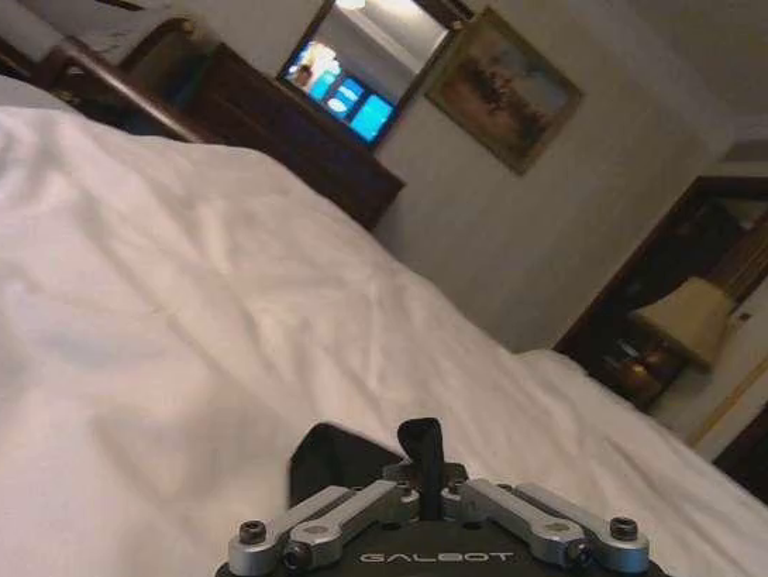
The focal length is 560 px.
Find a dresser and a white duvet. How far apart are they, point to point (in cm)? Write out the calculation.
Dresser: pixel (254, 112), depth ≈ 281.7 cm
White duvet: pixel (157, 306), depth ≈ 28.3 cm
Difference across the image ≈ 130.4 cm
Depth difference = 281.7 - 28.3 = 253.4 cm
Straight-line distance = √(difference across the image² + depth difference²) = √(130.4² + 253.4²) = 285.0 cm
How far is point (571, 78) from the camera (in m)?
3.375
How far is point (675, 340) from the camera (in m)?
2.421
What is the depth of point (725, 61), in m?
3.092
